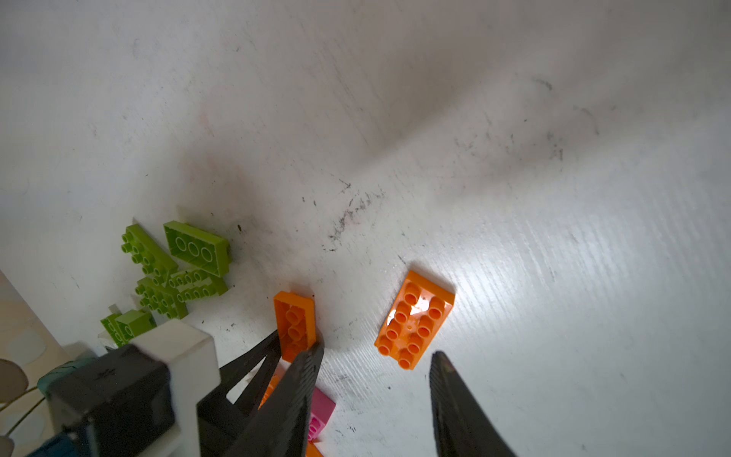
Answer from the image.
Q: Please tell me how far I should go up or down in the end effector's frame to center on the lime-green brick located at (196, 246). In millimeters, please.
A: Move the gripper 26 millimeters down.
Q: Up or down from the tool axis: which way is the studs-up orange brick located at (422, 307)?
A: You'd move down.
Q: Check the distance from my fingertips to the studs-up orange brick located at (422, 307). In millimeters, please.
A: 73 millimeters, roughly.
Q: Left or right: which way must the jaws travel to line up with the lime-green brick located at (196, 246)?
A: For the lime-green brick located at (196, 246), it's left.
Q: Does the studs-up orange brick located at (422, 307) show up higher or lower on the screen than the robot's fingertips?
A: In the photo, the studs-up orange brick located at (422, 307) appears higher than the robot's fingertips.
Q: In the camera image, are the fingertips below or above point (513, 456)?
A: The fingertips appear above point (513, 456) in the camera image.
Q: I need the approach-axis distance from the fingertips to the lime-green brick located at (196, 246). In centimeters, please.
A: 12.4 centimeters forward.
